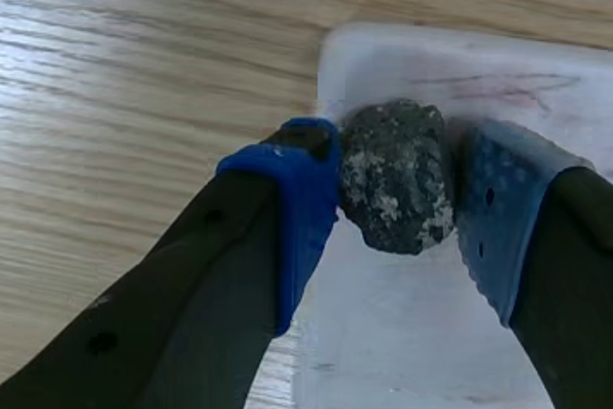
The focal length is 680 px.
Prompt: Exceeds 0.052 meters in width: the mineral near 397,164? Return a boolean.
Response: false

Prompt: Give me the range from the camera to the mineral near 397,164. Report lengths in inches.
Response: 5.0 inches

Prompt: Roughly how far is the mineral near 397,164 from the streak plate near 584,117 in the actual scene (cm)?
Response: 3.4 centimeters

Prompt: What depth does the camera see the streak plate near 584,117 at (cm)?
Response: 11.9 centimeters

